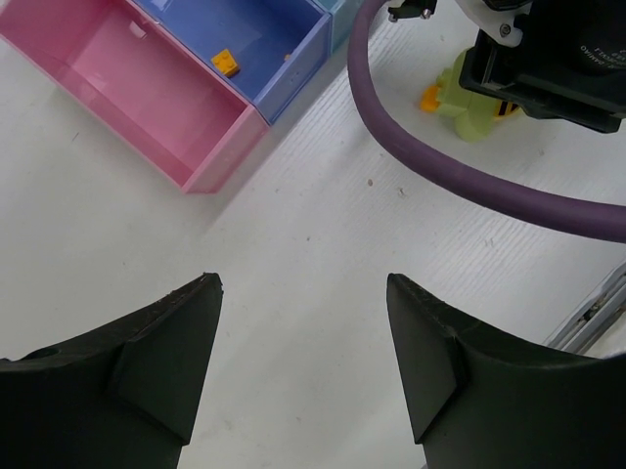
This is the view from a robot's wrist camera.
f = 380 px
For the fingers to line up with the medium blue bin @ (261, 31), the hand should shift 3.7 cm left.
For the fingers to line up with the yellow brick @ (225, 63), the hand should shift 6.5 cm left.
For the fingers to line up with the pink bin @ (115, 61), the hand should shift 15.8 cm left.
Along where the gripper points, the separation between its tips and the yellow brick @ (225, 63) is 21.9 cm.
